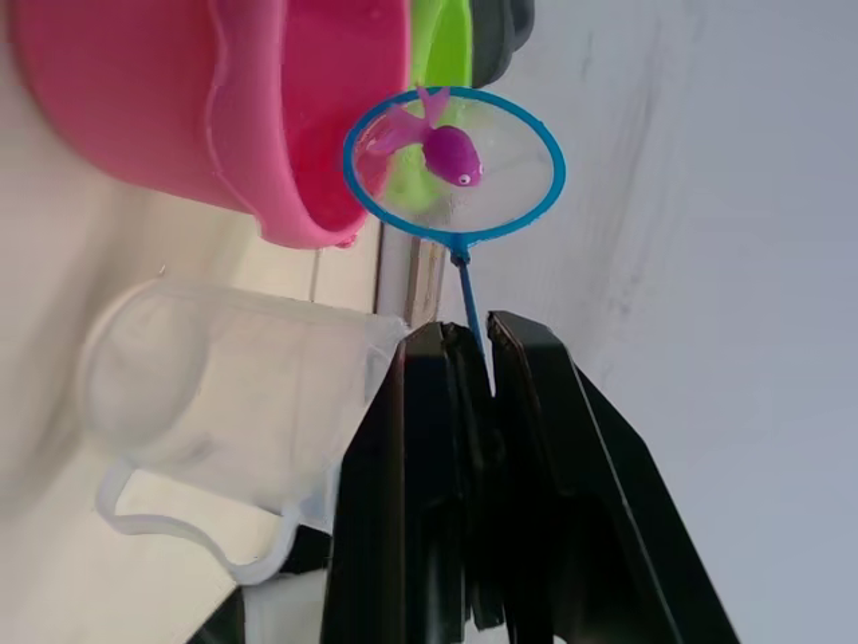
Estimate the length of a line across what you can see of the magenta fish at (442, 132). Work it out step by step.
Actual size ≈ 3.1 cm
Edges: (388, 111), (474, 145)
Size in pixels = √((474 - 388)² + (145 - 111)²) = 92 px
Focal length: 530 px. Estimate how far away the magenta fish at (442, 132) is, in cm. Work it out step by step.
Depth = focal length · actual size / size in pixels = 530 · 3.1 / 92 = 17.9 cm
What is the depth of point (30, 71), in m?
0.167
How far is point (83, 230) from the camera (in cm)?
19.8
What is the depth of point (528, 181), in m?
0.178
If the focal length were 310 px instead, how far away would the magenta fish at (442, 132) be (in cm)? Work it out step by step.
Depth = focal length · actual size / size in pixels = 310 · 3.1 / 92 = 10.4 cm
